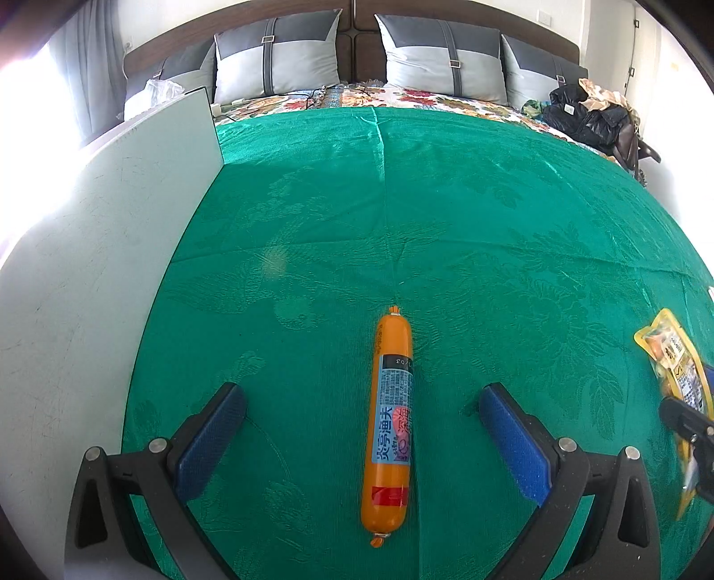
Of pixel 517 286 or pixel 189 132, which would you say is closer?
pixel 517 286

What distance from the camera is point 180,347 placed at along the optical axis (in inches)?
4.80

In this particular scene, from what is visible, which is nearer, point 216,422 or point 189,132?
point 216,422

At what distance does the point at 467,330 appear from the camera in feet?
0.421

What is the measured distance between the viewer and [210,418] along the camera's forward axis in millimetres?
77

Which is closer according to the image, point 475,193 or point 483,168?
point 475,193

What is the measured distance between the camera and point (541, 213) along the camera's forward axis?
19.5 cm

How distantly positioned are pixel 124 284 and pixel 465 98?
1214 mm

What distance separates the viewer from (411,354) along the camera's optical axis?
109 millimetres

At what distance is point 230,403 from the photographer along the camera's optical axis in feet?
0.300

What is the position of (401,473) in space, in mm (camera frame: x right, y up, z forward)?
(14, -56, 79)

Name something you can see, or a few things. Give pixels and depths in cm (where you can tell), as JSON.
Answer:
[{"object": "orange sausage stick", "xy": [389, 423], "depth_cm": 8.9}, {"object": "green tablecloth", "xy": [446, 223], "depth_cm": 17.8}, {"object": "white box wall", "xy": [89, 276]}]

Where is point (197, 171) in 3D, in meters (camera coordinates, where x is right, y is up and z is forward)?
(-0.148, 0.122, 0.196)

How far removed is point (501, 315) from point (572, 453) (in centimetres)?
8.9

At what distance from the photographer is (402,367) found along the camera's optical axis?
0.334 ft

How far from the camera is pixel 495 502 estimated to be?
0.080m

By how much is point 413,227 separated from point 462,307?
67 mm

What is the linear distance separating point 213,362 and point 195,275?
66mm
